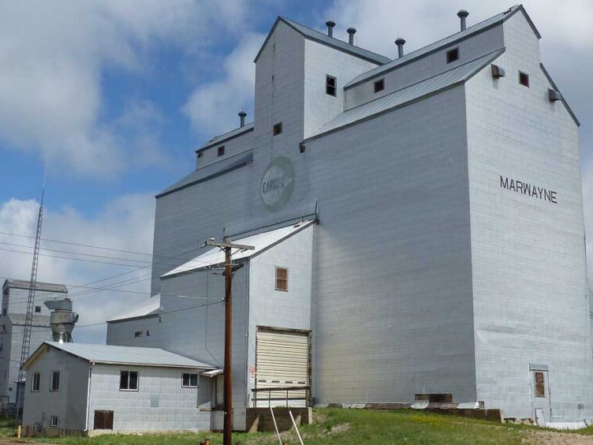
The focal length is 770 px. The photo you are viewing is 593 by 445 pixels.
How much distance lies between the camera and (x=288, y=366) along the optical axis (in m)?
41.3

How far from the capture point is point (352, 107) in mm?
48436

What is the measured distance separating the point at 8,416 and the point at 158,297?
68.1ft

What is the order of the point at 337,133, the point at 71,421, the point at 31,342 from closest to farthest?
the point at 71,421, the point at 337,133, the point at 31,342

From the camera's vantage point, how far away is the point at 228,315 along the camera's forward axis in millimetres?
27153

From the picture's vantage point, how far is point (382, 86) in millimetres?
46777

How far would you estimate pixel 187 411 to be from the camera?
40.3 m

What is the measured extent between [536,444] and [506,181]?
15995 millimetres

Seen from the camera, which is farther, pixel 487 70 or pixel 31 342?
pixel 31 342

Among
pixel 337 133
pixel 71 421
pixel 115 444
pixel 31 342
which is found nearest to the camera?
pixel 115 444

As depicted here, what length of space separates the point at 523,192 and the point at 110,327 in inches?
1194

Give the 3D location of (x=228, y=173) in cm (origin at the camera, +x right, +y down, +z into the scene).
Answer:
(-473, -338, 5407)

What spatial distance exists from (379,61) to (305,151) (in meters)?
9.79

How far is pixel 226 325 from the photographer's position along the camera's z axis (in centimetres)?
2736

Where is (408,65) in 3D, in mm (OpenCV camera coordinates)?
(6628, -9282, 45232)

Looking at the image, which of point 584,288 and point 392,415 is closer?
point 392,415

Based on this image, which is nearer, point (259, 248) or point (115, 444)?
point (115, 444)

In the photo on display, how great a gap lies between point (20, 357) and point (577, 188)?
57.0 m

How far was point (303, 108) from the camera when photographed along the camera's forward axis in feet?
155

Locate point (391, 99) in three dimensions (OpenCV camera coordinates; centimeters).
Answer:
(544, -703, 4398)

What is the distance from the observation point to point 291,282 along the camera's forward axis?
140 feet

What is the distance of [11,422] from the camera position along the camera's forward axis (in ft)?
181

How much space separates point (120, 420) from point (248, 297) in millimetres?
8614
